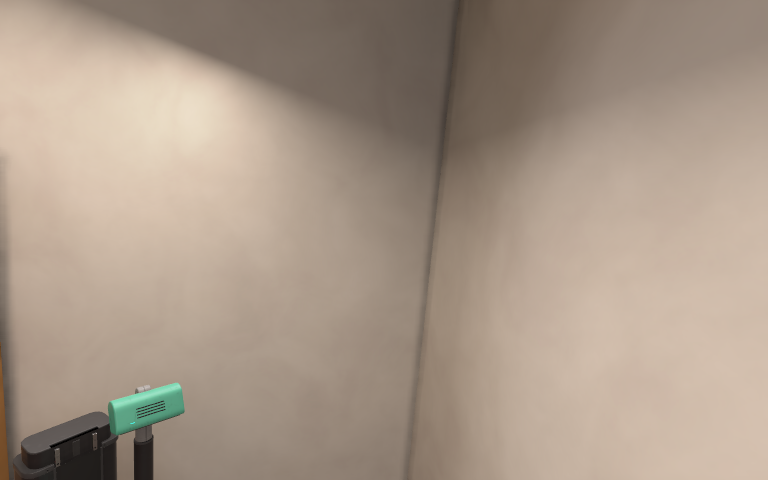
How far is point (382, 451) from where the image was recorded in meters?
1.916

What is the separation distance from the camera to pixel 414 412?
1.911 m

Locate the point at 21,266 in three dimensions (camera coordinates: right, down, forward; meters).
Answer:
(-1.262, 0.092, 1.501)

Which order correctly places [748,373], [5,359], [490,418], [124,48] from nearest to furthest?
[748,373]
[490,418]
[124,48]
[5,359]

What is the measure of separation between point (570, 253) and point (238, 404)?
4.729ft

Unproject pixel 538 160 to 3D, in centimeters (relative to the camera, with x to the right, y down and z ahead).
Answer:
(37.2, -19.2, 103.9)

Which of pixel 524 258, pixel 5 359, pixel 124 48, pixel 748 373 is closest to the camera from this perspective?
pixel 748 373

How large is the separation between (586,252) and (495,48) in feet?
2.475

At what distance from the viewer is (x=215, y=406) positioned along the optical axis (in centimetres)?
172.9

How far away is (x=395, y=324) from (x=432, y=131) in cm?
80.5

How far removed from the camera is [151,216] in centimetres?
155.4

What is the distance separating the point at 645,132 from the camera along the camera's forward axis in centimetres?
72.4

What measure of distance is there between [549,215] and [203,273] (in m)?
1.251

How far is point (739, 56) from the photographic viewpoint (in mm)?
575

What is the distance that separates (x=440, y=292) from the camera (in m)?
1.663

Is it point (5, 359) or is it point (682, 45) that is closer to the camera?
point (682, 45)

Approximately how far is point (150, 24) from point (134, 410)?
122.4 cm

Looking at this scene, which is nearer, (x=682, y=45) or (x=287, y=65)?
(x=682, y=45)

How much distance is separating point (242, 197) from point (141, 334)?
642 millimetres

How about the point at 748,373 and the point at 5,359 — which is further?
the point at 5,359

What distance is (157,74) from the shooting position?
1476 mm

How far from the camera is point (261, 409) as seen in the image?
5.804 feet

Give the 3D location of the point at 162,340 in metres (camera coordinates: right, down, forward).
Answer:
(-0.843, 0.382, 1.641)
